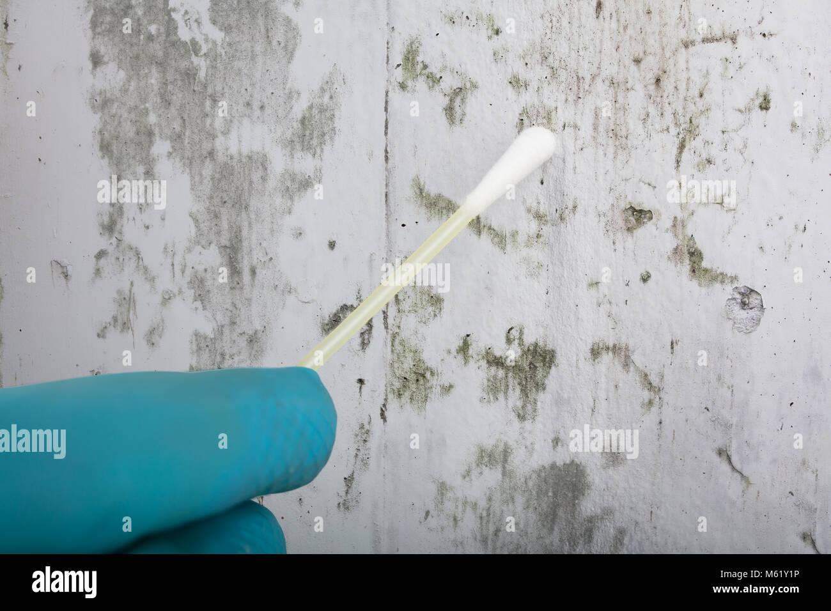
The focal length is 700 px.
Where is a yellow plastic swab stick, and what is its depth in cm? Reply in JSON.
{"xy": [457, 222], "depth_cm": 11.1}
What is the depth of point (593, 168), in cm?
12.5
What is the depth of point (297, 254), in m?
0.128
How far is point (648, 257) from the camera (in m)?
0.125
